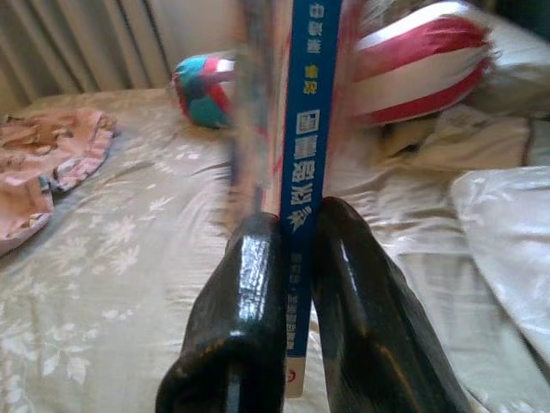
| range to the point at (505, 106) | 0.756 metres |
| distance from camera to the point at (457, 51) | 0.647 metres |
| depth of the point at (30, 264) | 0.652 metres |
| the point at (33, 384) depth | 0.458 metres |
| the point at (92, 261) range from camera | 0.644 metres |
